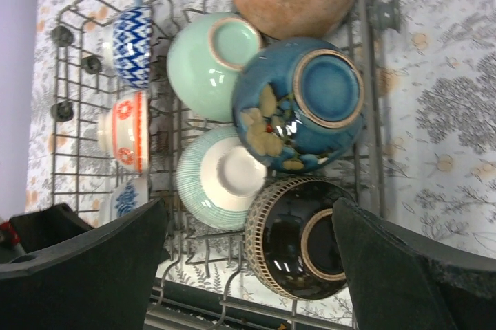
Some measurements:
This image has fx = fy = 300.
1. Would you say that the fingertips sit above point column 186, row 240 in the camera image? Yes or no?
Yes.
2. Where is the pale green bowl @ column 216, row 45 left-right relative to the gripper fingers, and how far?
Left by 0.031 meters.
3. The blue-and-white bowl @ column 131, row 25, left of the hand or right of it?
Left.
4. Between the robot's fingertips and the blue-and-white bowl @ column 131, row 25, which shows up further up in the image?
The blue-and-white bowl @ column 131, row 25.
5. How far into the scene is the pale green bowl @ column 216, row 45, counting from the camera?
0.278 meters.
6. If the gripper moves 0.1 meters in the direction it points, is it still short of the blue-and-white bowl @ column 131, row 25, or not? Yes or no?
Yes.
